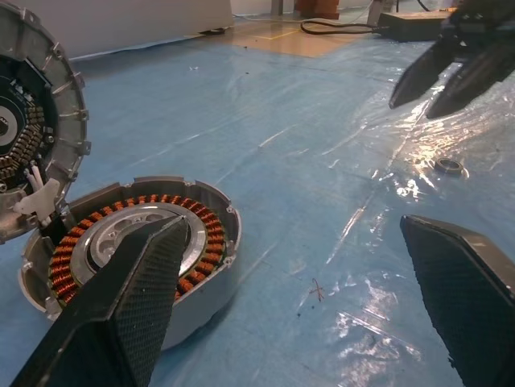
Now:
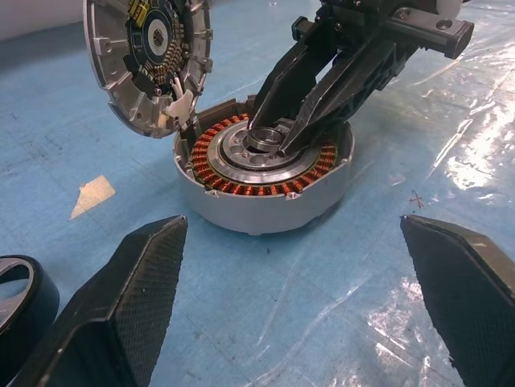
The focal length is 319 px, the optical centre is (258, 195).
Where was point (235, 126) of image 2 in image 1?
[115, 215]
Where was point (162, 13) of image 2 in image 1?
[6, 98]
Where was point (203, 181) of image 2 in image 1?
[56, 295]
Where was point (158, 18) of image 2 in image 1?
[2, 105]
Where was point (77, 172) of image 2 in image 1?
out of view
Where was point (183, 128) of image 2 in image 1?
[45, 224]
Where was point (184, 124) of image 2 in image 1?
[47, 219]
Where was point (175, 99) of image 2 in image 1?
[29, 193]
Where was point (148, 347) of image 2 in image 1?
on the gripper
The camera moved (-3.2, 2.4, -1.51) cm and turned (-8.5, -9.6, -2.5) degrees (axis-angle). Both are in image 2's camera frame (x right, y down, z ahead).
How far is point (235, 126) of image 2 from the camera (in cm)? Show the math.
Match in image 1: (115, 215)
Lens distortion: small
With the camera's turn undone = (115, 215) rotated by (8.5, 9.6, 2.5) degrees = (175, 163)
Disparity in x = 175 - 235 = -60 px
Pixels from centre = 175 - 258 = -83 px
Depth = (focal length * move right - pixels from centre * move ahead) / disparity = (319 * (-3.2) - (-83) * (-1.51)) / (-60) = (-1020.8 - 125.33) / (-60) = -1146.13 / (-60) = 19.1 cm
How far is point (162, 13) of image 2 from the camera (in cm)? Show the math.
Match in image 1: (6, 98)
Lens distortion: too large to triangulate
Estimated depth: about 14.9 cm
